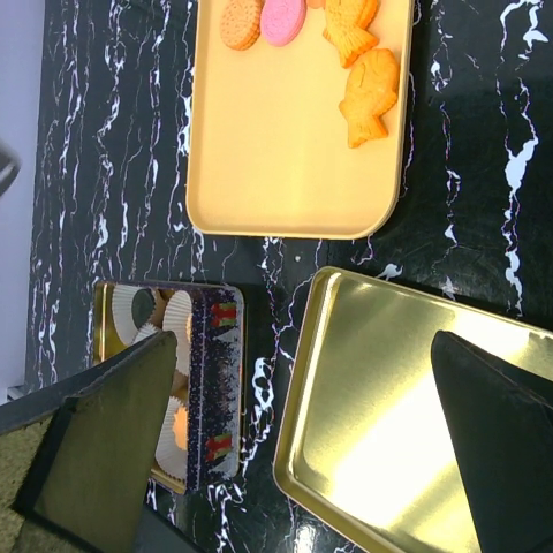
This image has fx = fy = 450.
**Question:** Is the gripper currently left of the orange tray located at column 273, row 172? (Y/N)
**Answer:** N

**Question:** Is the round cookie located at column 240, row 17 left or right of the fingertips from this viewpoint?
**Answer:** Left

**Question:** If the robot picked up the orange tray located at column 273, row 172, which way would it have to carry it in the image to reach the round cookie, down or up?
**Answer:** Up

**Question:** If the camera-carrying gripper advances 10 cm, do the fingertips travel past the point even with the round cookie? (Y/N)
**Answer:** N

